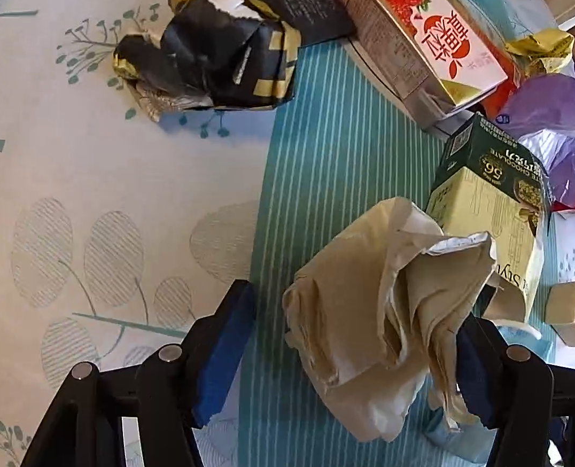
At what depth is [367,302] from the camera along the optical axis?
0.316 ft

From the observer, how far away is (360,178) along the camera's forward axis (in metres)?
0.161

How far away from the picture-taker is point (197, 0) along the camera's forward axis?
103 millimetres

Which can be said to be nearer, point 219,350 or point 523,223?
point 219,350

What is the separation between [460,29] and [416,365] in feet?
0.606

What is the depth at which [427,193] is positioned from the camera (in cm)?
17.0

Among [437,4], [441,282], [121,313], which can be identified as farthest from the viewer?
[437,4]

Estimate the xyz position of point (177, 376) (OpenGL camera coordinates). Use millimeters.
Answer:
(-30, -37, -76)

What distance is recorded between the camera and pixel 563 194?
0.172m

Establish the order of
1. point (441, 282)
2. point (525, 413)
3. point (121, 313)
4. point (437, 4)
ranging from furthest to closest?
point (437, 4), point (121, 313), point (441, 282), point (525, 413)

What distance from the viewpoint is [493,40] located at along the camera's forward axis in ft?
0.764

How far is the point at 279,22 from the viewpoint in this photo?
0.371 ft

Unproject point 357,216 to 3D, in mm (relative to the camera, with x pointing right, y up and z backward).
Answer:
(34, 8, -156)

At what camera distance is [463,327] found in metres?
0.084

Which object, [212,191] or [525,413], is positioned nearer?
[525,413]

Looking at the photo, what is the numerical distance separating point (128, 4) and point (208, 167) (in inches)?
4.88

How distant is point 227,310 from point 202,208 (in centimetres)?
5.2

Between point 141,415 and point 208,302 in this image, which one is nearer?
point 141,415

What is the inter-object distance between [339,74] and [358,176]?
6.4cm

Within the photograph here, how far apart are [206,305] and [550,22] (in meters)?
0.609

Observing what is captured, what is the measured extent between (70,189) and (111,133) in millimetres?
32

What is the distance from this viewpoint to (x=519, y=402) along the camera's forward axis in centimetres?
5.3

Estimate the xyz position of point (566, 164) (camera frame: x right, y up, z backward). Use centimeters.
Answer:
(19.9, 4.7, -16.9)
